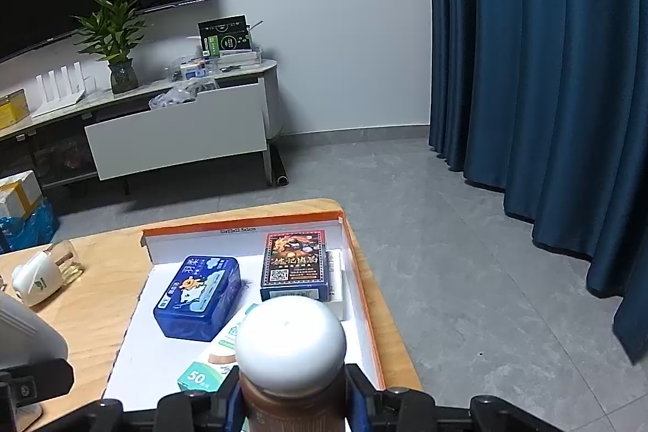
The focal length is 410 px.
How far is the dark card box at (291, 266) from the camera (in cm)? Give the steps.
Physical size ≈ 5.7 cm
Edge pixels: (263, 266), (327, 266)
Size in pixels = 327 − 263 = 64 px
Depth = focal length × physical size / size in pixels = 410 × 5.7 / 64 = 36.5 cm
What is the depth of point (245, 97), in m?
1.18
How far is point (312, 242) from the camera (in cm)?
38.2
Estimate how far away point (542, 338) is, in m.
0.78
